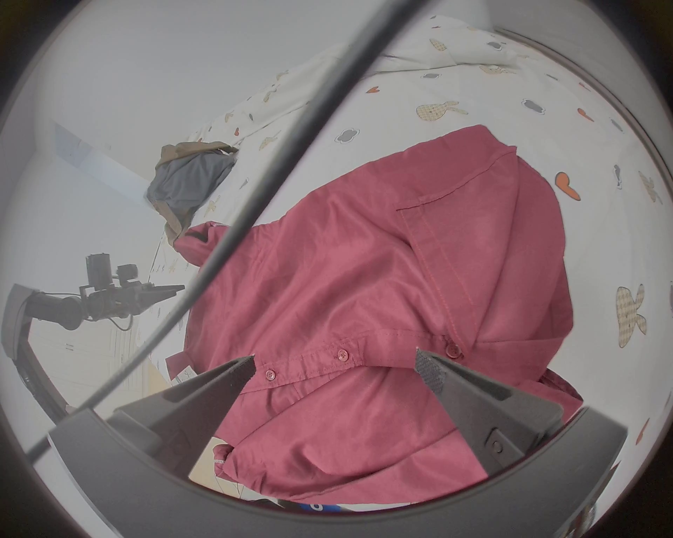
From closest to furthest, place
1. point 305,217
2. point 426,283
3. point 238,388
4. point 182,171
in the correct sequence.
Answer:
point 238,388
point 426,283
point 305,217
point 182,171

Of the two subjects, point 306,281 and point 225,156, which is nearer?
point 306,281

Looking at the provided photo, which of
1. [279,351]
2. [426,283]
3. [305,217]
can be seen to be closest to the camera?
[426,283]

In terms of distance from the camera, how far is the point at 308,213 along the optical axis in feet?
0.797

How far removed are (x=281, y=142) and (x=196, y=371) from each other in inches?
21.35

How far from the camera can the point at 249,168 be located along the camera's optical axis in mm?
433

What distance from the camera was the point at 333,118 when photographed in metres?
0.328

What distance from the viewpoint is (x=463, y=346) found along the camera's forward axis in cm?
11.2

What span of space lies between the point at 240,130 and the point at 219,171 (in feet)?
1.093

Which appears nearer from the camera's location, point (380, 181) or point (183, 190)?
point (380, 181)

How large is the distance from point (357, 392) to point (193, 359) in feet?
1.102

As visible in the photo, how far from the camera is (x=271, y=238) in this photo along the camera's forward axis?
26.5cm

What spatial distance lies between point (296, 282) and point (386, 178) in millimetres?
161

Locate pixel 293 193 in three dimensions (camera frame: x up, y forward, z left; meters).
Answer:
(0.127, 0.289, 0.071)

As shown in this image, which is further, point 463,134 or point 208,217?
point 208,217

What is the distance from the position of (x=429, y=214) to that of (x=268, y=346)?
0.229m

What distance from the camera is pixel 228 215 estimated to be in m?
0.387

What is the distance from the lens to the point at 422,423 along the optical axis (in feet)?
0.351

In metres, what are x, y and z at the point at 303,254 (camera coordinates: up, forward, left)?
(0.018, 0.222, 0.040)

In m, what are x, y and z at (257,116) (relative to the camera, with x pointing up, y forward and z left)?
(0.601, 0.549, 0.310)

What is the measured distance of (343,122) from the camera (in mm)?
304

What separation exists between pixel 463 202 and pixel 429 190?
0.039m

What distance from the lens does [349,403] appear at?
128 mm
